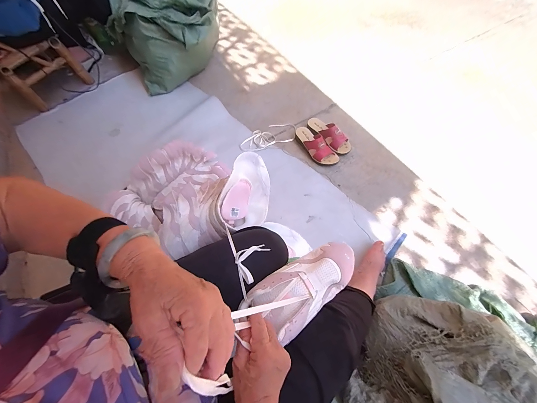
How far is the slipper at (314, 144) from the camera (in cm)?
98.3
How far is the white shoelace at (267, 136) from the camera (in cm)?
104.9
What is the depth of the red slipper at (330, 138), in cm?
101.1
